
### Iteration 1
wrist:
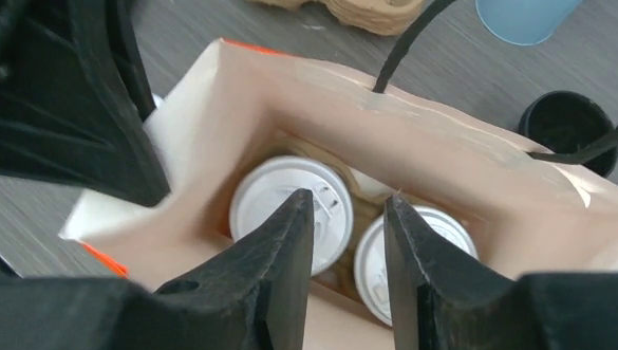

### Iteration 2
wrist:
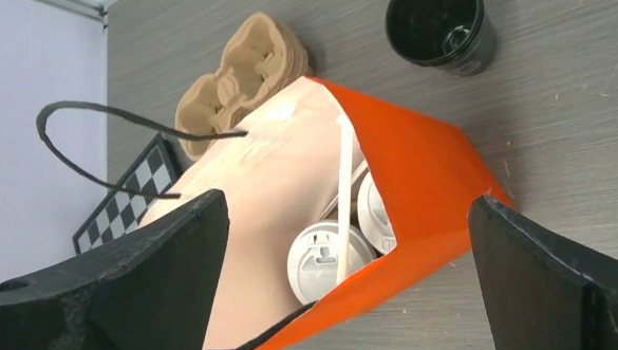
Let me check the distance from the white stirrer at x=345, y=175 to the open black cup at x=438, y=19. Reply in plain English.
Somewhere around 0.244 m.
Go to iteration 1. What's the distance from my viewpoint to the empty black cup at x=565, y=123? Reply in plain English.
I'd say 0.415 m.
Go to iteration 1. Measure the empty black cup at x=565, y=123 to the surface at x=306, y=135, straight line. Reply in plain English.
It's about 0.255 m.
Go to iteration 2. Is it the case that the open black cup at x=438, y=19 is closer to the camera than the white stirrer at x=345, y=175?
No
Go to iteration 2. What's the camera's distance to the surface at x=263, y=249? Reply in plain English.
Roughly 0.458 m from the viewpoint.
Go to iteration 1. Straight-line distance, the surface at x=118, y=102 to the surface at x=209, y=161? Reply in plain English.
Around 0.091 m.
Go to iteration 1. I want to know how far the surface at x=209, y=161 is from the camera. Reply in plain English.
0.259 m or so.
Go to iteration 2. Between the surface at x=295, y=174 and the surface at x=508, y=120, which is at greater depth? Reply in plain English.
It's the surface at x=508, y=120.
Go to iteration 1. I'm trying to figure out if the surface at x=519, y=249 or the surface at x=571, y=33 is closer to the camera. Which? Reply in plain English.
The surface at x=519, y=249.
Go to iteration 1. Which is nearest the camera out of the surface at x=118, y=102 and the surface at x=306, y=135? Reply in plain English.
The surface at x=118, y=102 is the nearer one.
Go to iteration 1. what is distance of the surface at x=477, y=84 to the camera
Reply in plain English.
Around 0.501 m.
